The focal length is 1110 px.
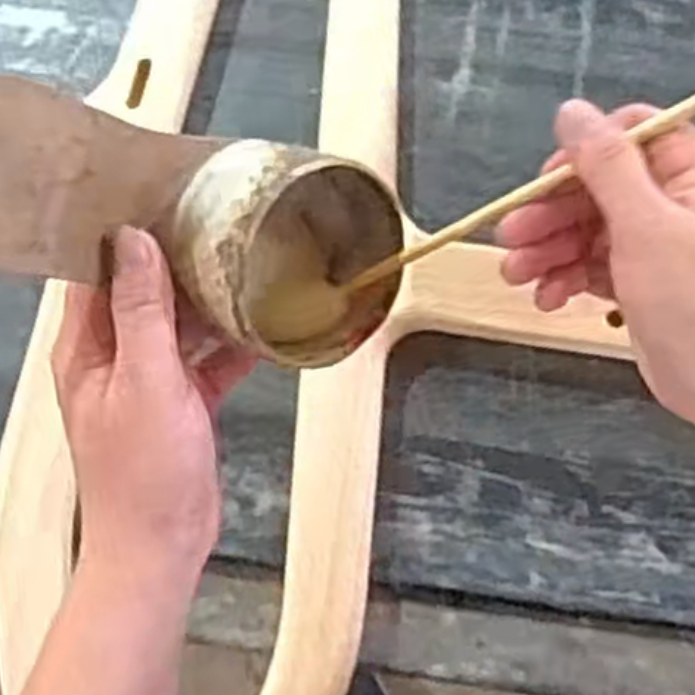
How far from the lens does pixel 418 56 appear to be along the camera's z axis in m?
0.70

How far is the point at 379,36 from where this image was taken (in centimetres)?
68.7

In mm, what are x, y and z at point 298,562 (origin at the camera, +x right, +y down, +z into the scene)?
(-25, 114, 609)

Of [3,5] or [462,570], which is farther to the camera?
[3,5]

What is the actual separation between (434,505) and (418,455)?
0.03m

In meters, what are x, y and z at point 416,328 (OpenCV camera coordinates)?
(0.040, -0.012, 0.633)

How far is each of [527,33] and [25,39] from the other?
12.92 inches

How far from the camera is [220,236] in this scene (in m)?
0.39

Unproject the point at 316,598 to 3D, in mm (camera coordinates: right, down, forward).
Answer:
(-16, 132, 603)

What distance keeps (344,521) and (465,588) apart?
0.08 meters

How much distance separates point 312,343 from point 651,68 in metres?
0.36

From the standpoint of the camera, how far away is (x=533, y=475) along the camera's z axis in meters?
0.64

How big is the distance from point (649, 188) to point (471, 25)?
0.36 metres

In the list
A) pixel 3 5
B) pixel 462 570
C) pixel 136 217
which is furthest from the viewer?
pixel 3 5

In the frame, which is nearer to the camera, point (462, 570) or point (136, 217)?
point (136, 217)

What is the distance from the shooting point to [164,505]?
0.39 metres

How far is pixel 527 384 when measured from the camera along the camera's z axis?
64.7cm

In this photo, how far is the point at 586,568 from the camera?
621 mm

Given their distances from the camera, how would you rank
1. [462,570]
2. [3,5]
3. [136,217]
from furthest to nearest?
1. [3,5]
2. [462,570]
3. [136,217]

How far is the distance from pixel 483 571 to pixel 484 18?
0.34m

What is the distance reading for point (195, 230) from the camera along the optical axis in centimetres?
39.8

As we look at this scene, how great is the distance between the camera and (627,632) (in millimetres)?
618
